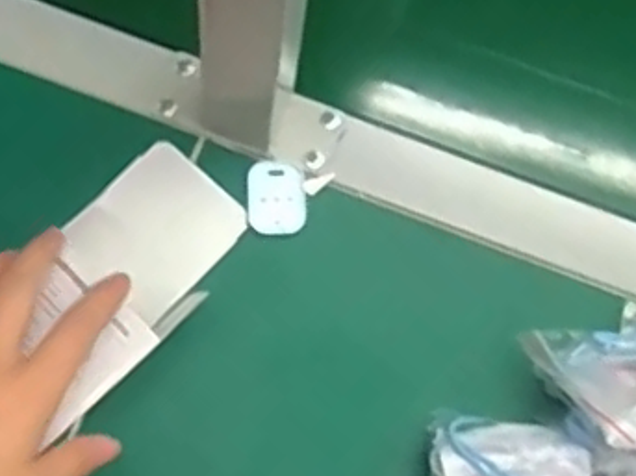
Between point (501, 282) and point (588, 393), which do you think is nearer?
point (588, 393)

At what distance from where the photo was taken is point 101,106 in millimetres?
572

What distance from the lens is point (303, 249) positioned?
554mm

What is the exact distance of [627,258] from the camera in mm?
563

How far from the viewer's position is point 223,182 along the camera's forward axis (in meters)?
0.559

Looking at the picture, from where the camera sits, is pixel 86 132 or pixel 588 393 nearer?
pixel 588 393

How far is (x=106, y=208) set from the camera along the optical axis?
549mm

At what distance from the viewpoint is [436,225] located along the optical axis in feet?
1.850

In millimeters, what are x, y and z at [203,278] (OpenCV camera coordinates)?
(-60, 21, 547)

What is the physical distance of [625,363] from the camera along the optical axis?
51.4 cm

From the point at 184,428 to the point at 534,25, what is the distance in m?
0.677

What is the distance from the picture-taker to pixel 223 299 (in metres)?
0.546

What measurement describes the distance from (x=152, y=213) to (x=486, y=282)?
0.178 m

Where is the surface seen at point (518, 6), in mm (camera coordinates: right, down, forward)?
(198, -230, 1060)

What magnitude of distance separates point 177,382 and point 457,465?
0.484 feet

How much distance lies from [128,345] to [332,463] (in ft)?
0.420

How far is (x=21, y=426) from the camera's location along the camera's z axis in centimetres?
39.2

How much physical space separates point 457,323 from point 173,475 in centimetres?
16.4

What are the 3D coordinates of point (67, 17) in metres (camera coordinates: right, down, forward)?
(-0.141, -0.124, 0.586)

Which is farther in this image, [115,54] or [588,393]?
[115,54]

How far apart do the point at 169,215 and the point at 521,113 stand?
0.627 m
